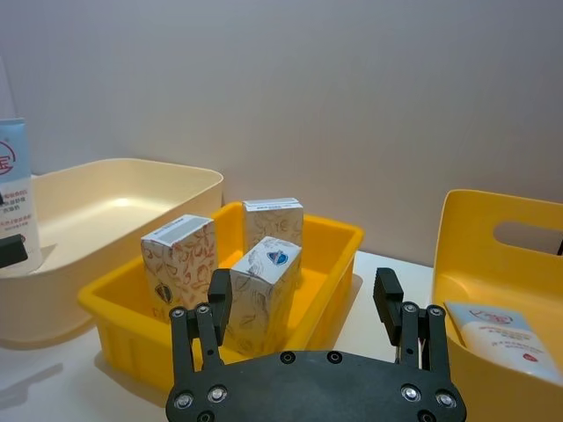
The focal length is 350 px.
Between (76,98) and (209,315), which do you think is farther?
(76,98)

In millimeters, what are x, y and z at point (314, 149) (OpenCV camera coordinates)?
(43, -86, 479)

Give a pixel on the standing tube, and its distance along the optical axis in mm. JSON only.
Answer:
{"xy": [15, 177], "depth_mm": 379}

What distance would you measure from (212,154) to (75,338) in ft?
1.07

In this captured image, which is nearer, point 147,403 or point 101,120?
point 147,403

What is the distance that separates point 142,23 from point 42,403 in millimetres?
505

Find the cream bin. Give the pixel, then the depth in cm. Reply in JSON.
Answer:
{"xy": [132, 189], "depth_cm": 61.9}

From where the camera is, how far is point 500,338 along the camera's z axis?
0.951 ft

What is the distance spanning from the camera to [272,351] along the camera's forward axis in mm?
277

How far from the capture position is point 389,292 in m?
0.15

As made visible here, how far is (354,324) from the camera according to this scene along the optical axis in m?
0.35

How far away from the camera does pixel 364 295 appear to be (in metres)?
0.40

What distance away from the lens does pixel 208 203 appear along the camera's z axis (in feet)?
1.61

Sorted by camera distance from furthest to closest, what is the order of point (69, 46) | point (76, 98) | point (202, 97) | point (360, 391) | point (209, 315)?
1. point (76, 98)
2. point (69, 46)
3. point (202, 97)
4. point (209, 315)
5. point (360, 391)

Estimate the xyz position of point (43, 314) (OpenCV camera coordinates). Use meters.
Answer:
(-0.206, 0.089, 0.294)

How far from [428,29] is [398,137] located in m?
0.12

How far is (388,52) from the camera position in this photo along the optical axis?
401 mm

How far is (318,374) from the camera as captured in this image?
11.4 centimetres

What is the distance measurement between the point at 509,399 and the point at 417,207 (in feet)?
1.02
